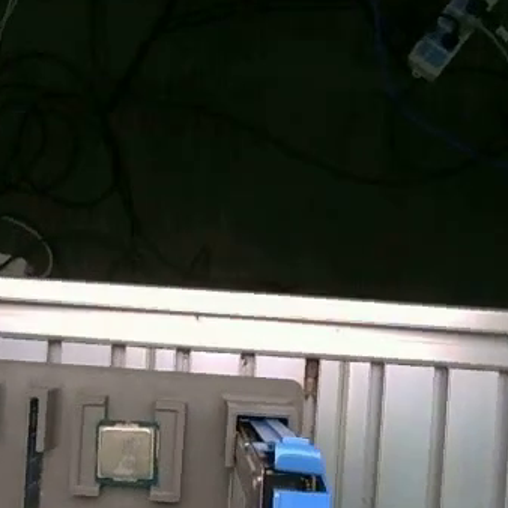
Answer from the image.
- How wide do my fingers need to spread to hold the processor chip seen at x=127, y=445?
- 1.4 inches
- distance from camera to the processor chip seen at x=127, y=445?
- 13.7 inches
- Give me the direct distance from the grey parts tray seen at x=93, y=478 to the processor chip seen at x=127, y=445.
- 1.1 inches
